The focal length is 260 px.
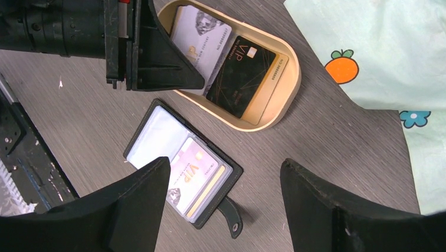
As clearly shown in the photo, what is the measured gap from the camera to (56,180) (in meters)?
0.442

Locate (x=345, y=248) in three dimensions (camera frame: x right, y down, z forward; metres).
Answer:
(0.033, 0.033, 0.067)

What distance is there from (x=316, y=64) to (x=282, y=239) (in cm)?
20.3

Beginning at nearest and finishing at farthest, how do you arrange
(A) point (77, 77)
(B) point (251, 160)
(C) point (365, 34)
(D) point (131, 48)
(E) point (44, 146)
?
(D) point (131, 48) < (C) point (365, 34) < (B) point (251, 160) < (A) point (77, 77) < (E) point (44, 146)

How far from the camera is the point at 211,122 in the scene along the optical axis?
0.328 m

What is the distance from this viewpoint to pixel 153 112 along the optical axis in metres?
0.350

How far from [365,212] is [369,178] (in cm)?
22.4

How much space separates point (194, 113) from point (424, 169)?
0.257 meters

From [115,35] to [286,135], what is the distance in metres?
0.199

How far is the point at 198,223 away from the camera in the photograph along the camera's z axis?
12.86 inches

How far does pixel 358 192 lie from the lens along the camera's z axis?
261 millimetres

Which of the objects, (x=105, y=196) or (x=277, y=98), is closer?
(x=105, y=196)

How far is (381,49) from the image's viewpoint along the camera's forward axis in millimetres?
251

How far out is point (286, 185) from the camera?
13.3cm

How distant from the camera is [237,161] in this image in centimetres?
31.4

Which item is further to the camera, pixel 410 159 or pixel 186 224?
pixel 186 224

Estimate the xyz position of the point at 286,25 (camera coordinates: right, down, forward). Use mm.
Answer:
(72, -116, 294)
